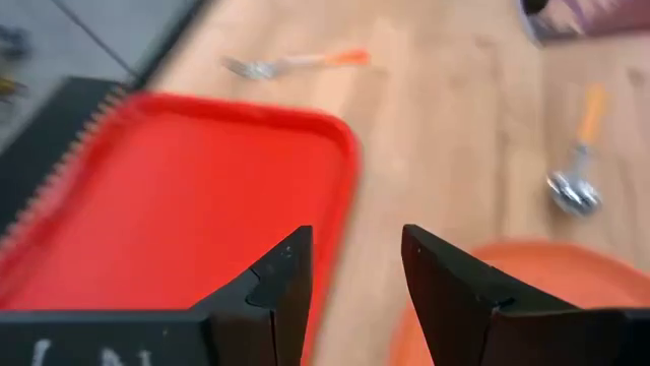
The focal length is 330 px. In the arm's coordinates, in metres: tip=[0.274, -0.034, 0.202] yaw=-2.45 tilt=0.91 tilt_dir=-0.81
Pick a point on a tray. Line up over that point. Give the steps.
Tray: pixel (195, 178)
Where the gripper would land: (360, 335)
Offset right in the image ≈ -0.196 m
Offset up in the image ≈ 0.182 m
Image right, in the arm's axes = (cos(yaw), sin(yaw)) = (cos(-2.45), sin(-2.45)) = (-0.770, -0.638)
Image up, in the arm's axes = (-sin(yaw), cos(yaw)) = (0.638, -0.770)
Move = offset right × image right + offset up × image up = -0.196 × (-0.770, -0.638) + 0.182 × (0.638, -0.770) = (0.267, -0.015) m
New position = tip + move = (0.274, -0.034) + (0.267, -0.015) = (0.541, -0.049) m
Length of the move = √(0.267² + (-0.015)²) = 0.267 m
Lined up before moving (within 0.02 m)? 0.267 ≥ 0.02, so no
